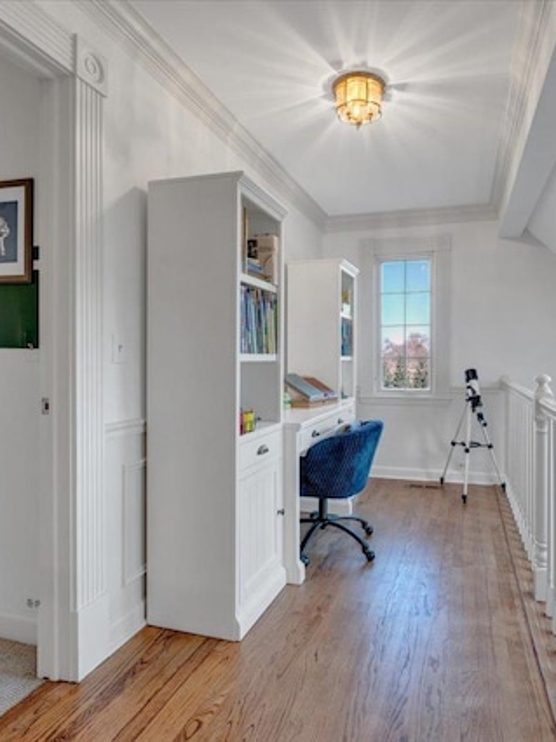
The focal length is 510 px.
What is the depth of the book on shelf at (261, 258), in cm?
250.2
